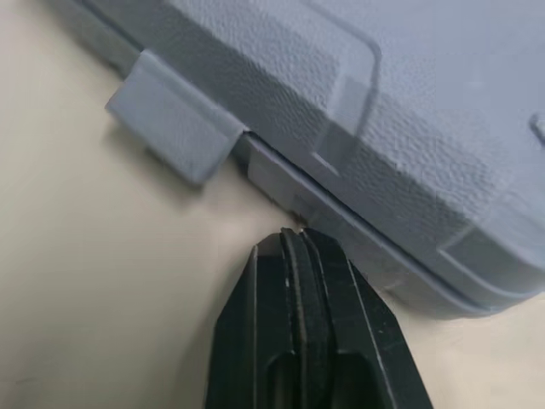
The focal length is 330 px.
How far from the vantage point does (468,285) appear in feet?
0.227

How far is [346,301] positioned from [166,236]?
0.192 ft

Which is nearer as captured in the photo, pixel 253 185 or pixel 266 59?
pixel 266 59

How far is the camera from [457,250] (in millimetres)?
64

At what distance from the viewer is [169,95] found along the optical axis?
0.092 metres

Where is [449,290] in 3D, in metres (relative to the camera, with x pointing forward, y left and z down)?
(0.074, -0.039, 0.020)

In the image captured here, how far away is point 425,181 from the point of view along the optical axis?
0.207 feet

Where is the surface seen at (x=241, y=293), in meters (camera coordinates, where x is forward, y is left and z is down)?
(0.067, 0.007, 0.019)

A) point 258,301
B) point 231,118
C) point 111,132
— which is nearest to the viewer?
point 258,301

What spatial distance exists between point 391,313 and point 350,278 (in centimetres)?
1.0

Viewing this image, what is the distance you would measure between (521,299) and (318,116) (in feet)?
0.190

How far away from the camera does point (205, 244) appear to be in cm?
9.9

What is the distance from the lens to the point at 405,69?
2.95 inches

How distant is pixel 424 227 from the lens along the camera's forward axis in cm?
6.6

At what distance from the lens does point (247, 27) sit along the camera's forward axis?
0.073m

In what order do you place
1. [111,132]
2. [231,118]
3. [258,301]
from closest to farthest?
[258,301]
[231,118]
[111,132]

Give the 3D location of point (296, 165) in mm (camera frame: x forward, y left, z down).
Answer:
(81, -5, -8)

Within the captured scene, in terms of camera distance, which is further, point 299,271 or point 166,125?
point 166,125

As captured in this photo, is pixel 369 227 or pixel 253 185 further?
pixel 253 185

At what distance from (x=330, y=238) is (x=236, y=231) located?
32 mm

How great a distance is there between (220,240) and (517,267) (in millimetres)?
72

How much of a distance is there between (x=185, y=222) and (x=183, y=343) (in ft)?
0.111

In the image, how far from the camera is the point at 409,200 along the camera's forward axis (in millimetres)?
65
